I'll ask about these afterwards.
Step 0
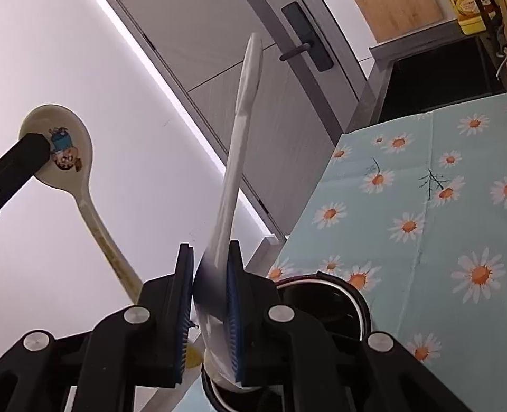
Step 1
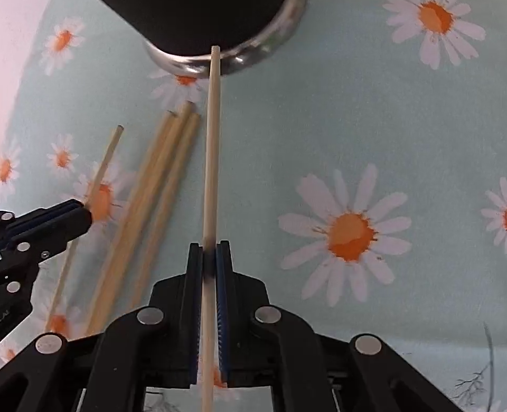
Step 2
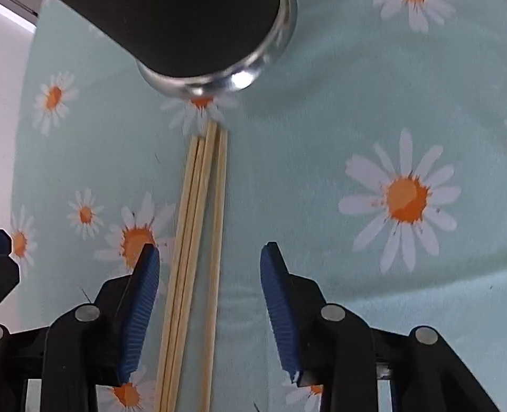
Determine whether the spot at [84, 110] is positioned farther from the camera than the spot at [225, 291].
Yep
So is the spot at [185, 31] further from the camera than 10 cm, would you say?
Yep
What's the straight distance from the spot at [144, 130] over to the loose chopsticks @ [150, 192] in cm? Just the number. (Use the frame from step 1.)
4.0
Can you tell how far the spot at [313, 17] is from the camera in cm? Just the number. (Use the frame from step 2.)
17.5
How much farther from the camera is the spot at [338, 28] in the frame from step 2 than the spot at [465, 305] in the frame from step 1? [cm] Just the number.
3.6
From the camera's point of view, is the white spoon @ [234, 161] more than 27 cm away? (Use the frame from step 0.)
Nope
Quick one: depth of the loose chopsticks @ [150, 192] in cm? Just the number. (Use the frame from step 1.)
18.5
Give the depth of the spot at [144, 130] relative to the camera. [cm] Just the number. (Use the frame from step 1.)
19.2
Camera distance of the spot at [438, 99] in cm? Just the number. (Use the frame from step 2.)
15.0
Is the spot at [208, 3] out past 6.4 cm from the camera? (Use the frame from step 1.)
Yep
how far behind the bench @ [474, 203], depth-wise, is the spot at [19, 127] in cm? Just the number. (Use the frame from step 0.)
72.8
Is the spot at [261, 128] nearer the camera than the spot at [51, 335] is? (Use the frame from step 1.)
Nope
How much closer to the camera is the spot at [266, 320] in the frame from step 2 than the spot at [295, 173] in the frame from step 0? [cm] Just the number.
145.1
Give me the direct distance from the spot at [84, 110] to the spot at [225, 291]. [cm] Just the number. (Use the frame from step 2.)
17.2
